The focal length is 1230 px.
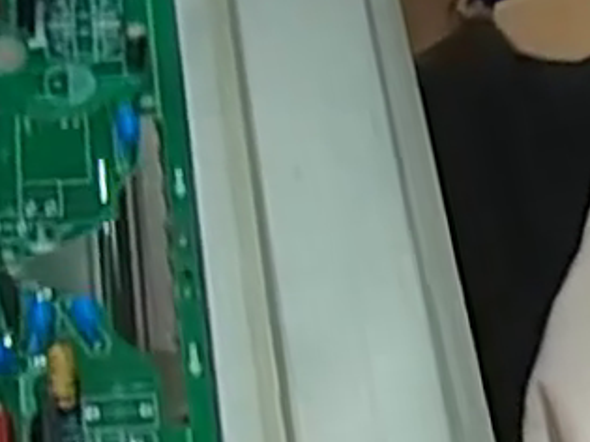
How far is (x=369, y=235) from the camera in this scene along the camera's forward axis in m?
0.234

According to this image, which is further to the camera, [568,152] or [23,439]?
[568,152]

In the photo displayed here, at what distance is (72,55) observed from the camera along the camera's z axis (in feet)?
0.853

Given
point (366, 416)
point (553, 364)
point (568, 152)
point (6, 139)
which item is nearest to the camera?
point (366, 416)

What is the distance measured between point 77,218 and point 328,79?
58 millimetres

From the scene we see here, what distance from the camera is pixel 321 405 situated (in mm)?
216

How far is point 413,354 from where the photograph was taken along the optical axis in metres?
0.224

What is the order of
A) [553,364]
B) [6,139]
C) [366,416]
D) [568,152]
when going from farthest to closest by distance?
[568,152], [553,364], [6,139], [366,416]

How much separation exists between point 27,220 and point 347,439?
77 millimetres

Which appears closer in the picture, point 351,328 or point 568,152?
point 351,328

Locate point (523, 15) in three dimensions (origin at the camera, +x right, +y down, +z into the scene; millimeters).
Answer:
(189, -170, 1048)

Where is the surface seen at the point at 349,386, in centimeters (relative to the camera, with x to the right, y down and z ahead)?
(1.0, 2.9, 21.8)

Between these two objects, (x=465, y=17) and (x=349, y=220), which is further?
(x=465, y=17)

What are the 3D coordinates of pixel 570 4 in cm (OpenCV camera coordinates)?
(23.3, -18.3, 107.3)

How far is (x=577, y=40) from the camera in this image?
3.450 feet

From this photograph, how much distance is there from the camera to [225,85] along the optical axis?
25.5cm

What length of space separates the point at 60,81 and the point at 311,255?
0.069 metres

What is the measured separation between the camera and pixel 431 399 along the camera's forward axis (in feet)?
0.723

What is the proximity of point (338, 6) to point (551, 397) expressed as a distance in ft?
0.381

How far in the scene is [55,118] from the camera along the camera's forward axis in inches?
9.89

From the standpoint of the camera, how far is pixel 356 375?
0.219 m

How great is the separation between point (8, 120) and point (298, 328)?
7.6cm

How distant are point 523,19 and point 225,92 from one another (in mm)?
831
